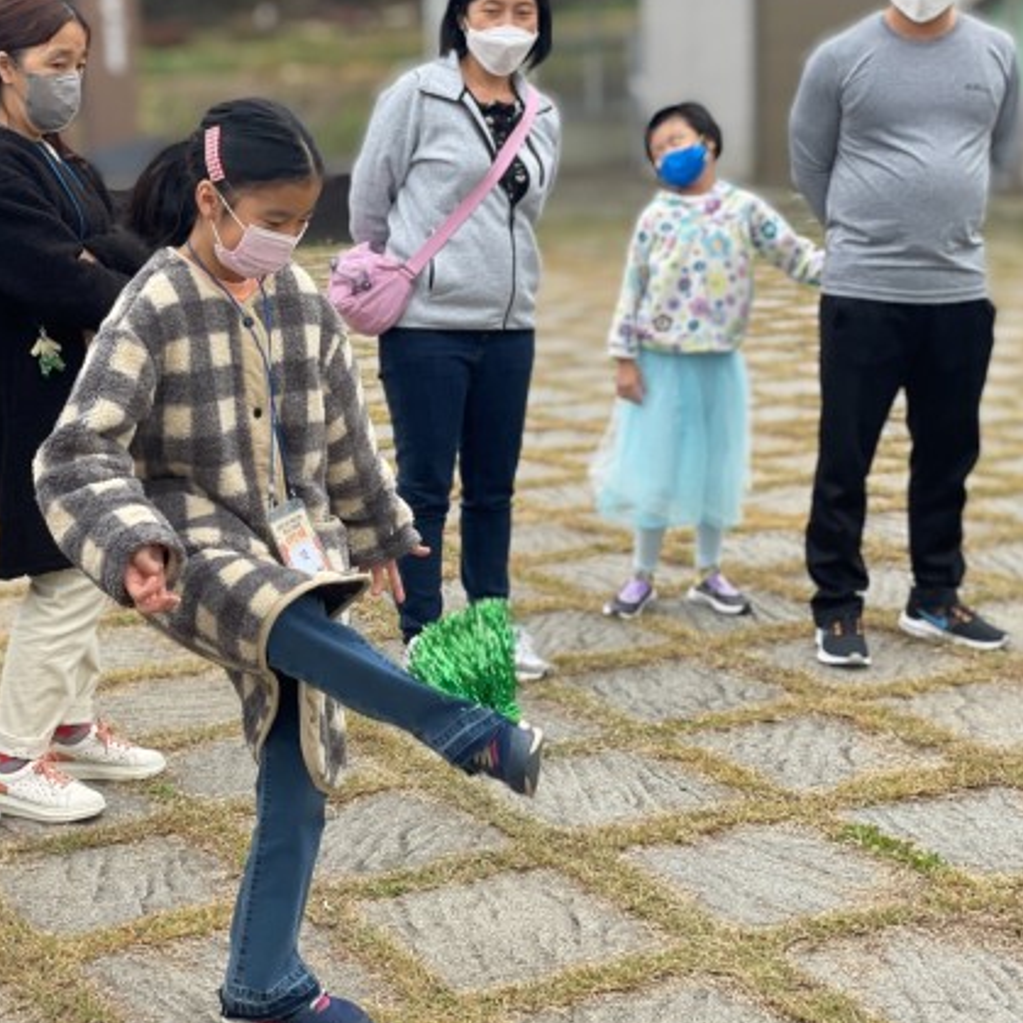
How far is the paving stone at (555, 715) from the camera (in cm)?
444.1
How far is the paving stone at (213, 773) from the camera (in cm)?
416.4
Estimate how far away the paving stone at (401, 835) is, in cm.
373.8
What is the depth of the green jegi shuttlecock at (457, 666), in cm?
259.0
